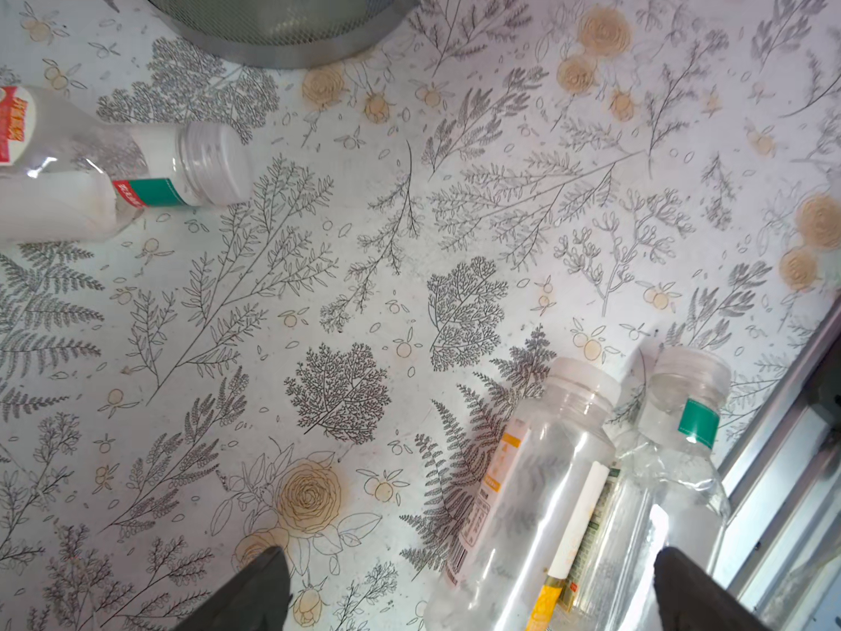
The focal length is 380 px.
**Question:** Is the red-and-white-labelled bottle located at <40, 163> higher or lower than the gripper's aim point in the wrist camera, and by what distance?
A: down by 0.084 meters B: up by 0.084 meters
**Answer:** B: up by 0.084 meters

**Question:** The yellow label located at <542, 612> - right of the hand or not?
A: No B: Yes
**Answer:** B: Yes

**Question:** Hey, is the metal rail located at <796, 465> within 0.38 meters of your fingertips right now?
A: No B: Yes
**Answer:** B: Yes

**Question:** vertical offset, wrist-cam image, gripper line to the yellow label located at <542, 612>
A: down by 0.093 meters B: up by 0.093 meters
**Answer:** A: down by 0.093 meters

**Question:** Is the red-and-white-labelled bottle located at <40, 163> located on the left relative to the gripper in this image?
A: No B: Yes
**Answer:** B: Yes

